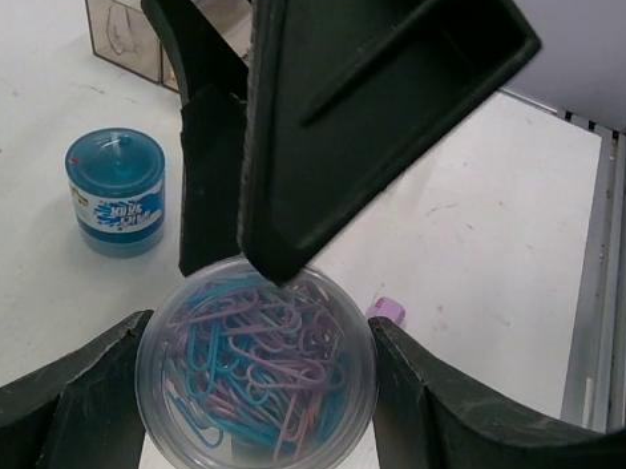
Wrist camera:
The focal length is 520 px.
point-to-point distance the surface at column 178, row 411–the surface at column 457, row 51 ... 10.6 cm.
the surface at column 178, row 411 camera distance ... 11.5 cm.
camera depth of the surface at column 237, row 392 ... 11.7 cm.
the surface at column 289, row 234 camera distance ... 10.8 cm.
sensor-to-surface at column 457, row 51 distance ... 12.7 cm.
